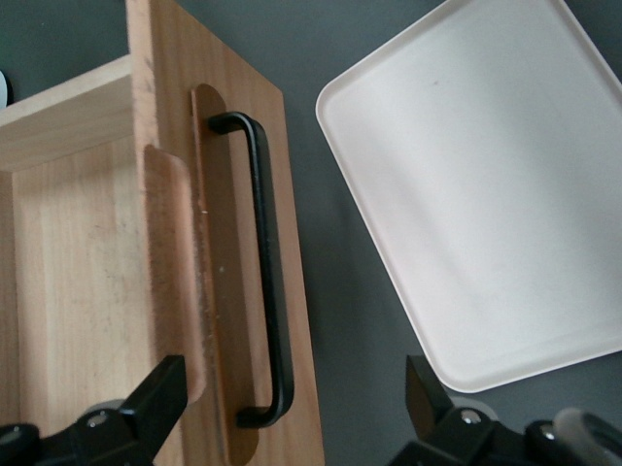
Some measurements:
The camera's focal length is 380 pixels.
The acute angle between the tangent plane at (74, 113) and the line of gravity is 4 deg.
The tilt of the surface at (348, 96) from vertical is 89 deg.
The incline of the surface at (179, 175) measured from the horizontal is 29 deg.
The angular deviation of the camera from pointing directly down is 24 deg.
